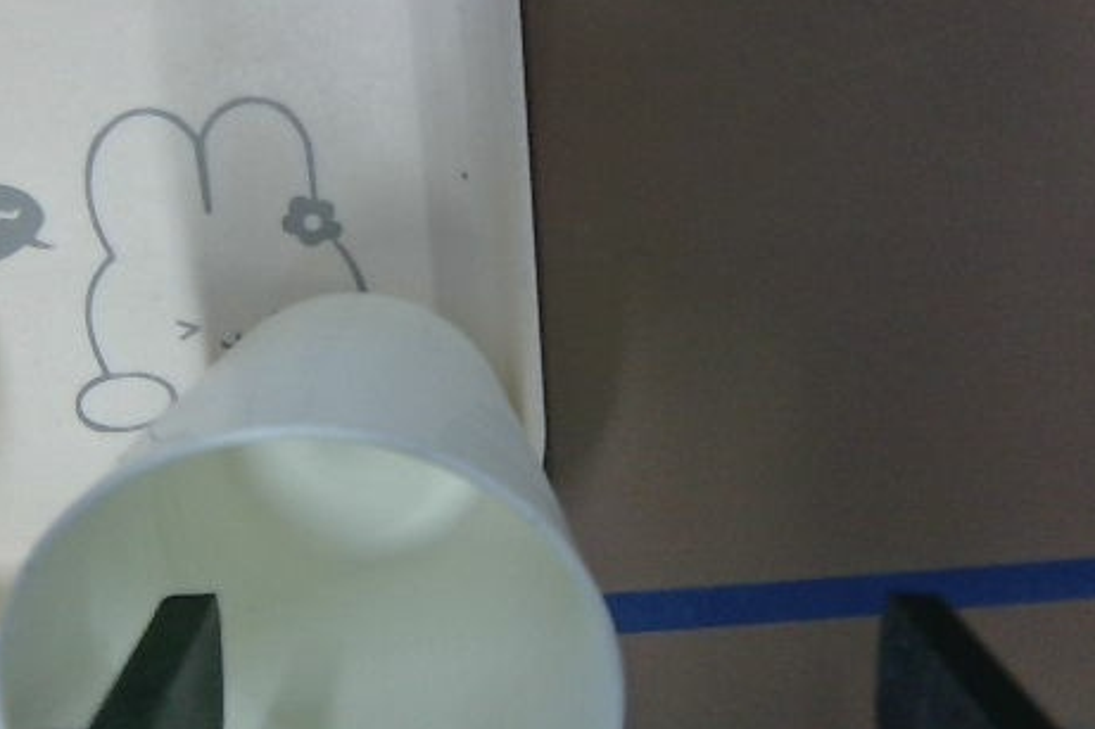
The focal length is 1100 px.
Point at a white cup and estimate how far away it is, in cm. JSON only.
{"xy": [345, 480], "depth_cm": 21.9}
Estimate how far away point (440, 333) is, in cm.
19.8
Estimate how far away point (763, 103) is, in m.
0.204
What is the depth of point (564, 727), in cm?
15.0
